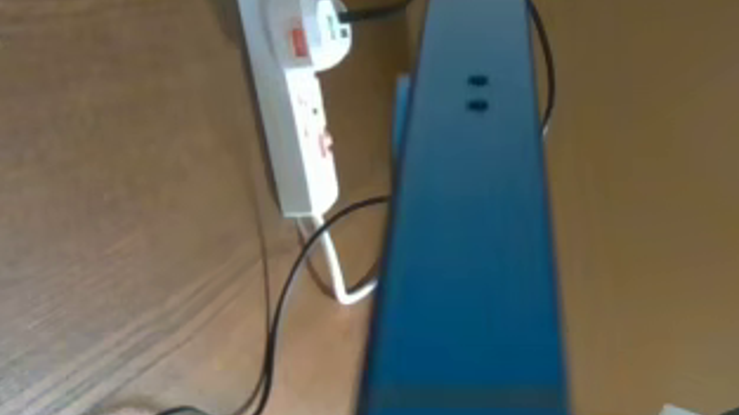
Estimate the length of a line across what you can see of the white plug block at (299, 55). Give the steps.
True size: about 6.6 cm
Edges: (252, 65), (349, 45)
Apparent size = sqrt((349 - 252)^2 + (65 - 45)^2) = 99 px
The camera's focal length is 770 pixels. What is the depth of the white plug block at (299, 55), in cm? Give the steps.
Distance from the camera = focal length * true size / apparent size = 770 * 6.6 / 99 = 51.3 cm
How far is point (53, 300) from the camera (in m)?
0.33
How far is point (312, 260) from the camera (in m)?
0.60
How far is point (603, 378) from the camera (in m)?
0.97
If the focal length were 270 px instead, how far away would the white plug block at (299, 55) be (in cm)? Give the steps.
Distance from the camera = focal length * true size / apparent size = 270 * 6.6 / 99 = 18.0 cm
